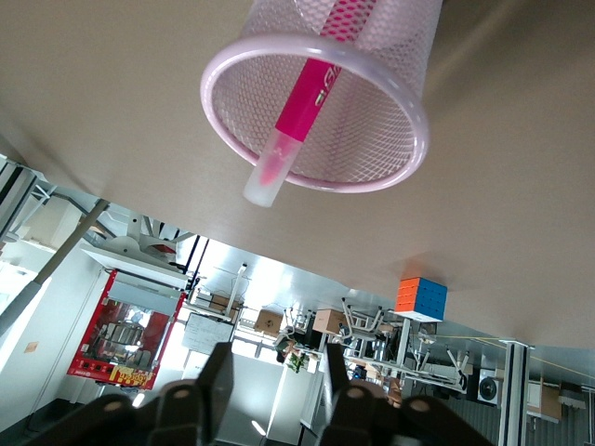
lateral and vertical gripper move to the pink marker located at (x=302, y=115) = 1.1 centimetres right; 10.9 centimetres up.
